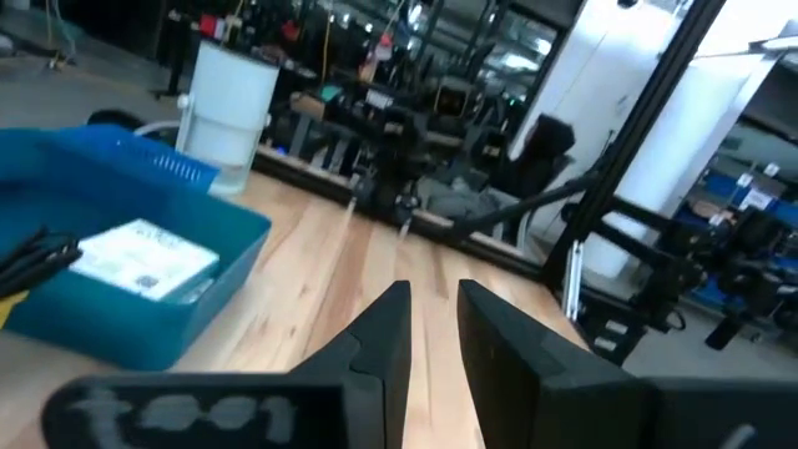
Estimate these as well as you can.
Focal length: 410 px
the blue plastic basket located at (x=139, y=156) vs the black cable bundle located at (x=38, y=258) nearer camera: the black cable bundle
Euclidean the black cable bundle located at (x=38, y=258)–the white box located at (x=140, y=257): 110mm
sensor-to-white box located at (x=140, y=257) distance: 326mm
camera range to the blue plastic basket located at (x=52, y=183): 405mm
